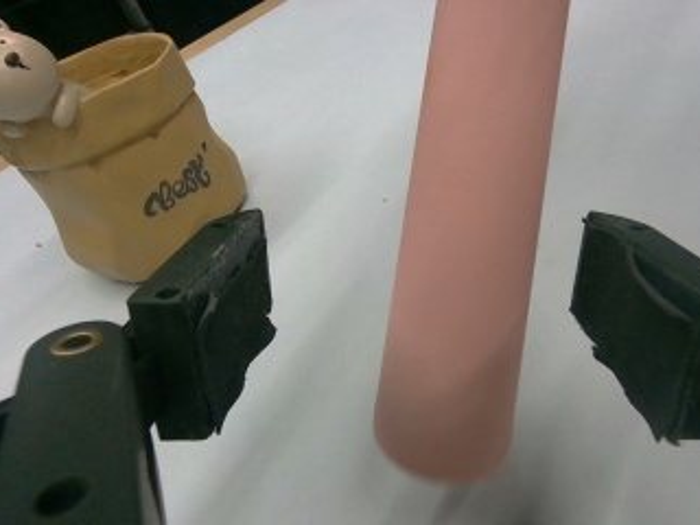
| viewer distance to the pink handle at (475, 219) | 9.5 centimetres. |
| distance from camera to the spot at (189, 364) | 7.9 centimetres. |
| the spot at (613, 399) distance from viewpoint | 12.7 centimetres. |
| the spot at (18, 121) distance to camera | 16.4 centimetres. |
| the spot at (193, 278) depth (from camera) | 8.2 centimetres. |
